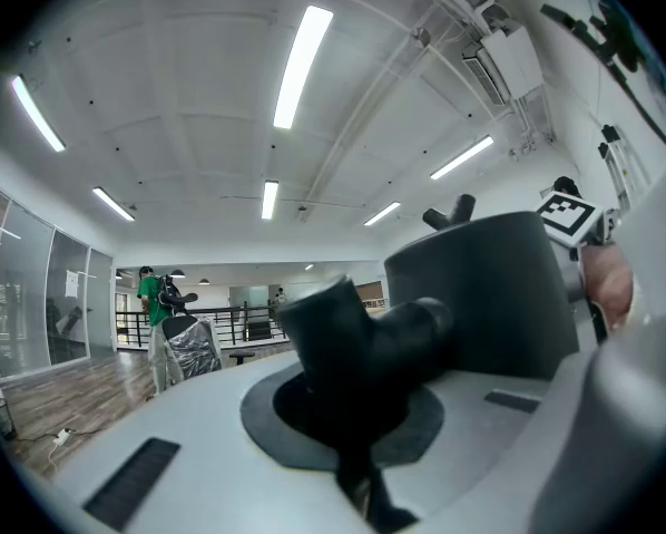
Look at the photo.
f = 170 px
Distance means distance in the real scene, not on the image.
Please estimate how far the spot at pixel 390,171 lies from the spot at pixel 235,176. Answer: 356.1 centimetres
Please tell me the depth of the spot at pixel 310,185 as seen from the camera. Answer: 384.5 centimetres
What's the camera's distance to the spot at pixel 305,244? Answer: 517.5 centimetres
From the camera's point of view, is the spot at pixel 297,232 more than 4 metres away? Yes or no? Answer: Yes
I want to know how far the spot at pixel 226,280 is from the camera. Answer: 565.7 centimetres
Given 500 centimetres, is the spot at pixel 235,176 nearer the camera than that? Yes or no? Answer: Yes
